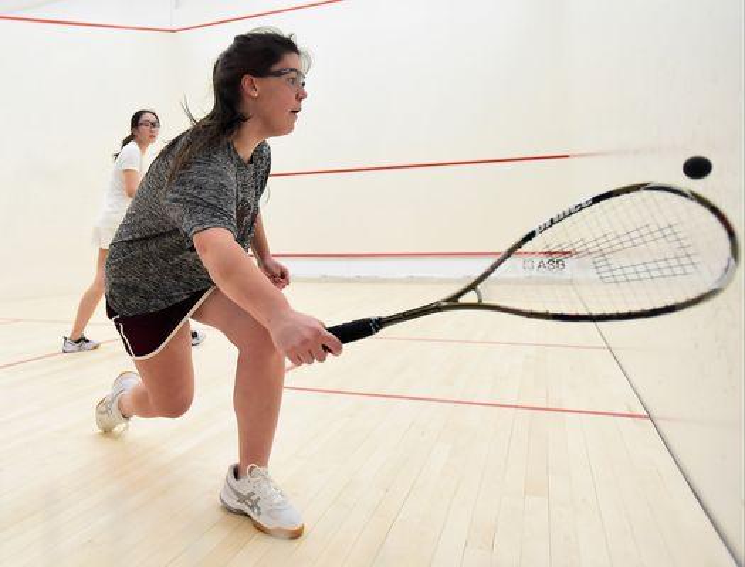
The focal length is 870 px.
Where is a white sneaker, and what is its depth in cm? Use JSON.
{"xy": [261, 502], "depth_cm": 191.3}
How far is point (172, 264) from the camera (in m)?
1.945
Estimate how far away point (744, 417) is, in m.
1.627
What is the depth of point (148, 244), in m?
1.945
